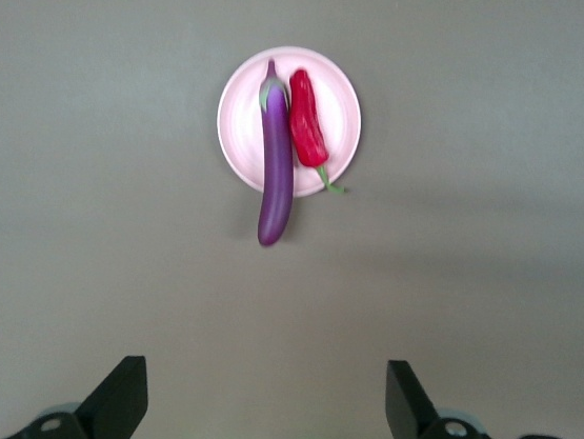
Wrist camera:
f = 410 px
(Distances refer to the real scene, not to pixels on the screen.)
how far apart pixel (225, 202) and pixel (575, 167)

About 51.3 centimeters.

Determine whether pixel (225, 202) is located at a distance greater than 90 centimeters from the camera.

No.

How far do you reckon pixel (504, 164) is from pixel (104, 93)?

About 58.9 centimeters.

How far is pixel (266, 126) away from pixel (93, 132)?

About 26.6 centimeters.

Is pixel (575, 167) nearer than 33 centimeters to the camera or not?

No.

